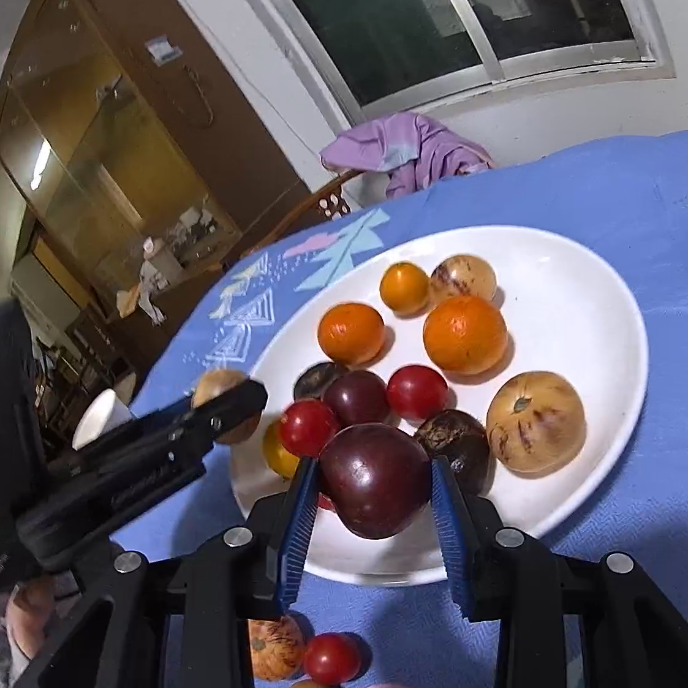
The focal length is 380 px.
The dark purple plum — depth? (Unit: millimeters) 111 mm
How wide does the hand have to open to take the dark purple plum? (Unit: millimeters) 37 mm
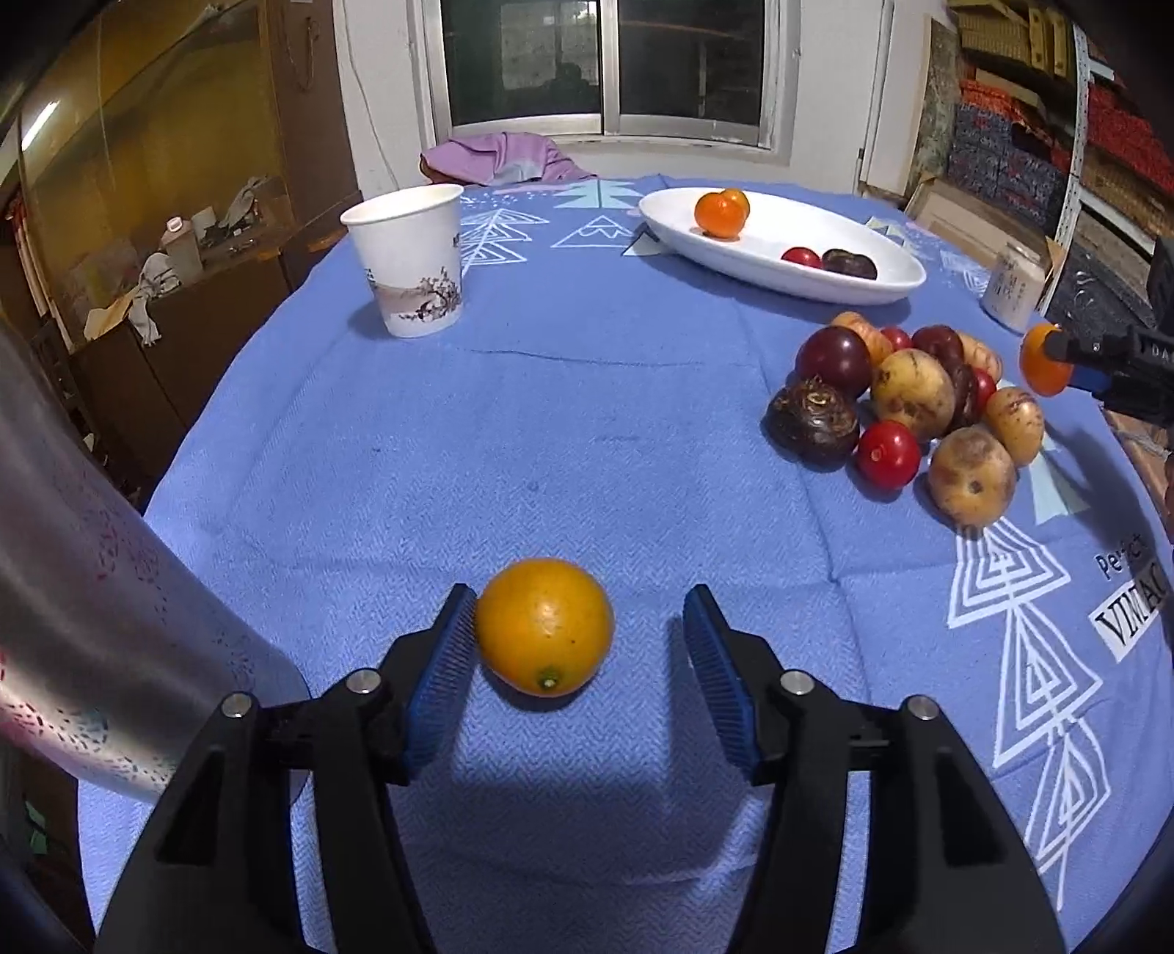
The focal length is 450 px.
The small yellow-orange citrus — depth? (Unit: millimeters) 92 mm
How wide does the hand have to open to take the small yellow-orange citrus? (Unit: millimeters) 32 mm
